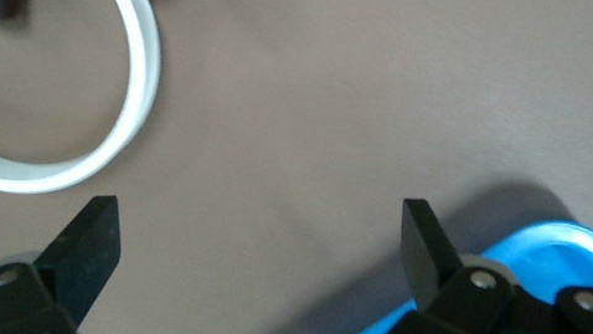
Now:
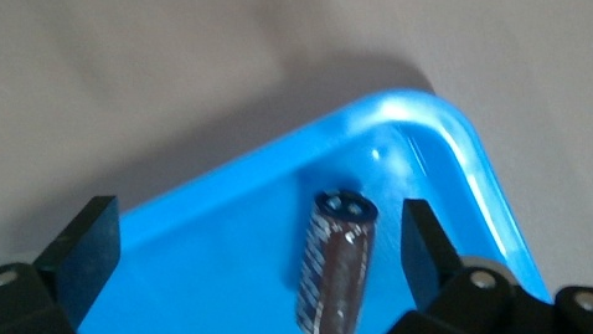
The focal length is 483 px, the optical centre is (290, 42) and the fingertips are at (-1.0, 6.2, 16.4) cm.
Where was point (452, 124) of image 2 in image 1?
out of view
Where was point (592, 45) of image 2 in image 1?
out of view
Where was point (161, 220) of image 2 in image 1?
out of view
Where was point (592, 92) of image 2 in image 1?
out of view
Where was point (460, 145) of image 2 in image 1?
out of view
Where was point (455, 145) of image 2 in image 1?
out of view
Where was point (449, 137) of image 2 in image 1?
out of view
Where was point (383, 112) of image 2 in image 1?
[534, 238]
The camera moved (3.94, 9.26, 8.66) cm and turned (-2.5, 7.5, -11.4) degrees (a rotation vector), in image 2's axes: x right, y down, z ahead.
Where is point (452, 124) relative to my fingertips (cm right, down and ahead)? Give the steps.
Match in image 1: out of view, so can't triangulate
Depth ≈ 19.3 cm
Right of the camera = (x - centre x) × depth / focal length = (452 - 290) × 19.3 / 483 = 6.5 cm
Down from the camera = (y - centre y) × depth / focal length = (124 - 42) × 19.3 / 483 = 3.3 cm
From the fingertips = (right, down, depth) - fingertips = (6.5, 3.3, 19.3) - (-1.0, 6.2, 16.4) = (7.5, -2.9, 2.9) cm
Between the fingers? no
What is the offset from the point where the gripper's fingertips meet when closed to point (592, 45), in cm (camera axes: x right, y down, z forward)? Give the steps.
Match in image 1: out of view, so can't triangulate
Depth ≈ 22.4 cm
Right of the camera ≈ 14.2 cm
Down from the camera ≈ 0.1 cm
From the fingertips = (right, down, depth) - fingertips = (14.2, 0.1, 22.4) - (-1.0, 6.2, 16.4) = (15.2, -6.1, 6.0) cm
Between the fingers? no
